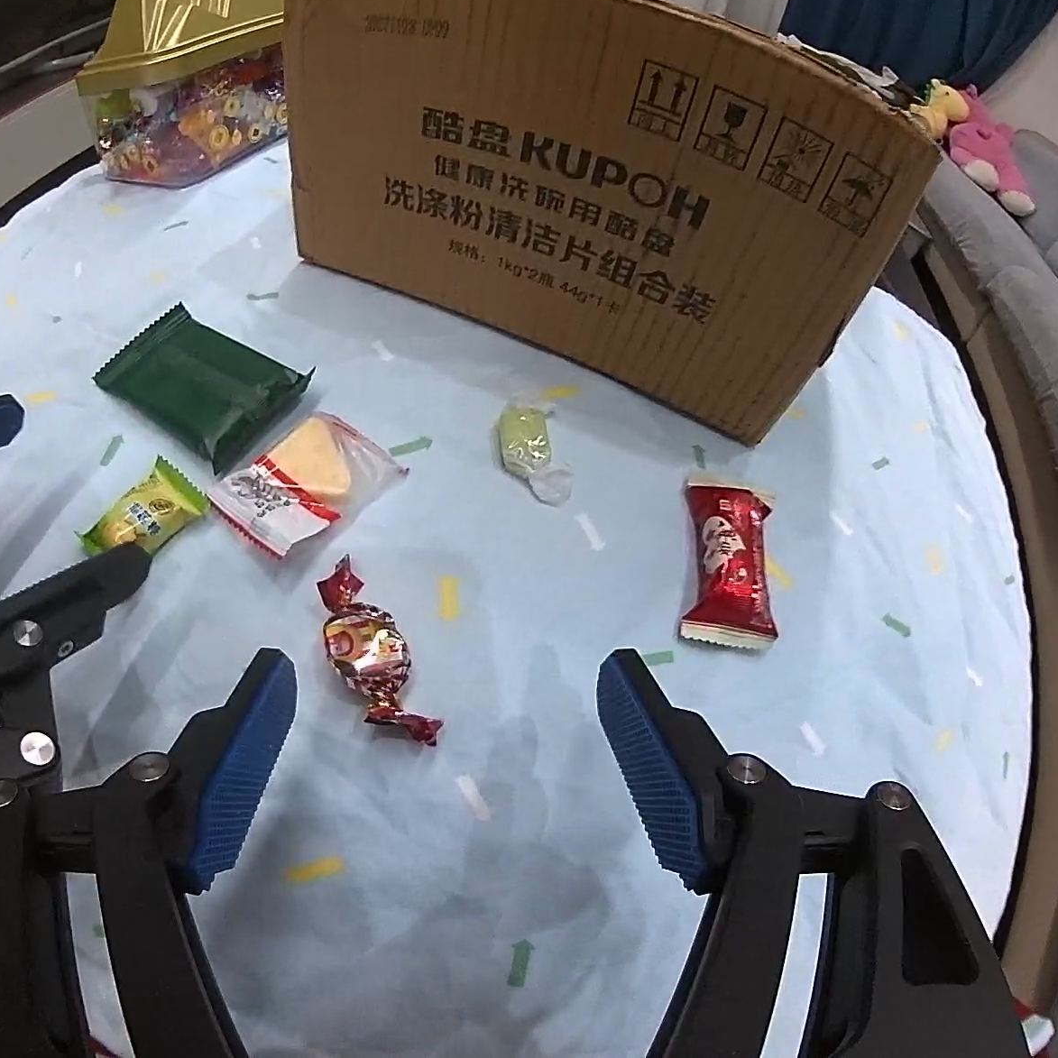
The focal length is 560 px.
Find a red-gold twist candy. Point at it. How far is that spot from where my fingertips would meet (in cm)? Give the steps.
Where the fingertips would meet: pixel (451, 658), depth ≈ 12.9 cm
Red-gold twist candy: pixel (373, 653), depth ≈ 14.4 cm
Ahead = object depth - fingertip depth = 14.4 - 12.9 = 1.5 cm
Right of the fingertips ≈ -2.1 cm
Down from the fingertips ≈ 0.3 cm
Distance = sqrt(ahead^2 + right^2 + down^2) = sqrt(1.5^2 + (-2.1)^2 + 0.3^2) = 2.6 cm
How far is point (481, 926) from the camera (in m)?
0.118
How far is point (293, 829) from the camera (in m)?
0.129
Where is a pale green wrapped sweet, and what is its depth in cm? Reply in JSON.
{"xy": [529, 447], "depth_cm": 19.2}
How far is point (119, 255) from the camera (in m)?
0.259
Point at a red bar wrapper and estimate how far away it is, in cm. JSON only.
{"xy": [730, 565], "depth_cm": 16.3}
